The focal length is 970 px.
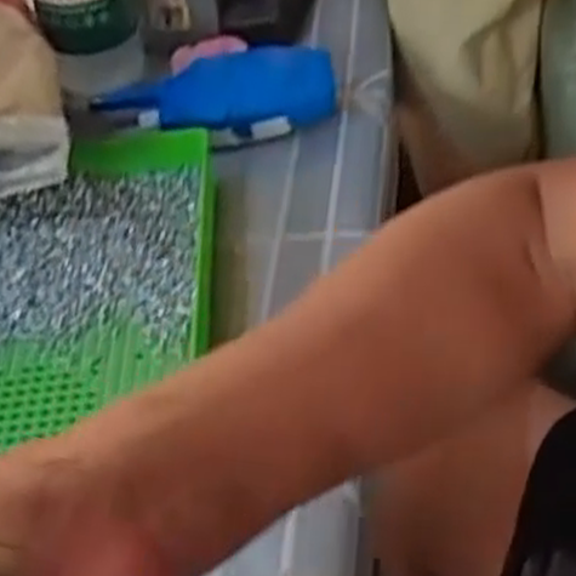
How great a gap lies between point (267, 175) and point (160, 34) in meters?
0.129

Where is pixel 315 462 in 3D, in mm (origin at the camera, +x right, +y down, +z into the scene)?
(9, 56, 317)

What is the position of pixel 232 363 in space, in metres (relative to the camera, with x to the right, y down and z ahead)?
(-0.017, 0.024, 0.310)

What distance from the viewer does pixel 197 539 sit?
0.287 meters

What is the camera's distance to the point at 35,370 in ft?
1.552

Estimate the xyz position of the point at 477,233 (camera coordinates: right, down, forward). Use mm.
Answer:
(71, -21, 361)

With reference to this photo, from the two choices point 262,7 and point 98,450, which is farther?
point 262,7

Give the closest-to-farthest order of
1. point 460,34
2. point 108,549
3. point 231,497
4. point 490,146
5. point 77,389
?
point 108,549
point 231,497
point 77,389
point 460,34
point 490,146

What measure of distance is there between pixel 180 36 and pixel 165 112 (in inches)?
3.29

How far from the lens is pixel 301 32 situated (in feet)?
2.196

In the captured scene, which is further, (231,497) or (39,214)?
(39,214)

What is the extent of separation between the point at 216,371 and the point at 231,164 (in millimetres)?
294

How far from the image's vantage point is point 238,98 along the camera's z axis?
1.856ft

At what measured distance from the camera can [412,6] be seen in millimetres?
599

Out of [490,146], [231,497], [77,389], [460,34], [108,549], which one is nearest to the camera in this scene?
[108,549]

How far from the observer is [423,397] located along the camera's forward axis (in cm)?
34.3

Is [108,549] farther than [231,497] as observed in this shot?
No

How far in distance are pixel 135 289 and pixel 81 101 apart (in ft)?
0.578

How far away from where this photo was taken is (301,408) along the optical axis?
31.0cm

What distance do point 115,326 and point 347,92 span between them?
20.9 cm

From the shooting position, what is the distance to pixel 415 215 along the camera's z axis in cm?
36.9

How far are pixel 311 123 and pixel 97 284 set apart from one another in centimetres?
17.1

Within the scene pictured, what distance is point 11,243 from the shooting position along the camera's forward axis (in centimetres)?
51.0
